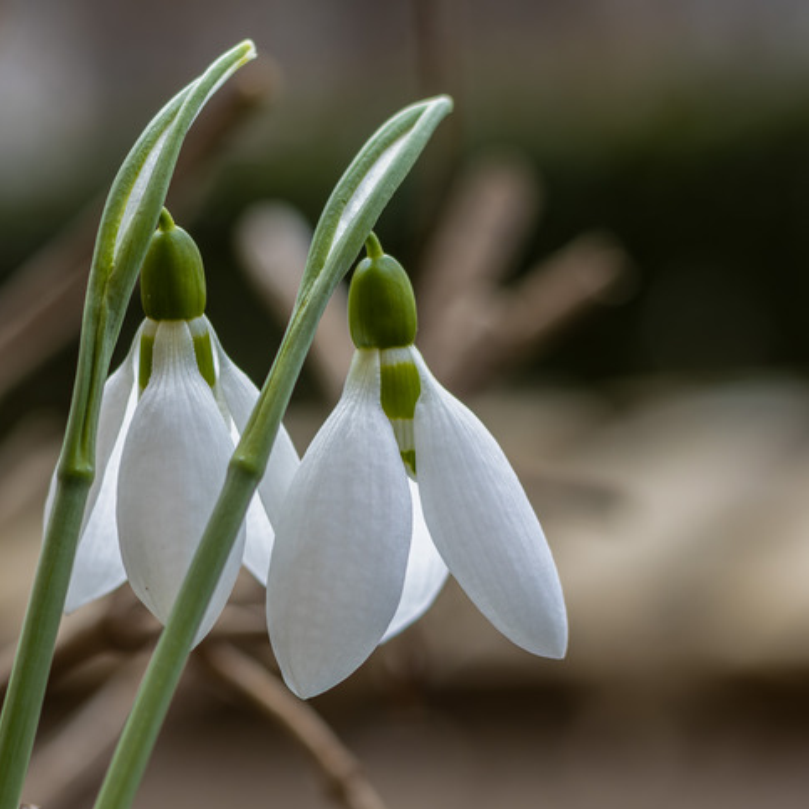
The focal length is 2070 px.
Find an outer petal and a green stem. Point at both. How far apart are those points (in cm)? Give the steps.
Outer petal: pixel (340, 541), depth ≈ 13.1 cm
Green stem: pixel (123, 794), depth ≈ 12.6 cm
Gap in the image plane ≈ 2.1 cm
Depth gap = 13.1 - 12.6 = 0.5 cm
Distance = √(gap in the image plane² + depth gap²) = √(2.1² + 0.5²) = 2.2 cm
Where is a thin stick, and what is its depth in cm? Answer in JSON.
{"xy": [342, 788], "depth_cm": 21.5}
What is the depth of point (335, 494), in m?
0.131
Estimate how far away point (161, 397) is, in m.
0.135
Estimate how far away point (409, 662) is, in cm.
26.5
